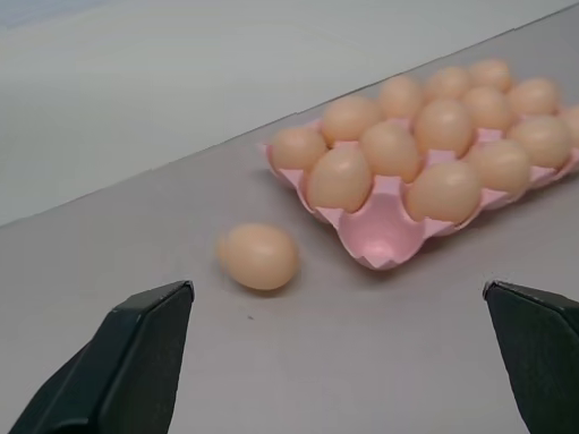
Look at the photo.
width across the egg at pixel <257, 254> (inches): 1.8
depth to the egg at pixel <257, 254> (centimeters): 23.9
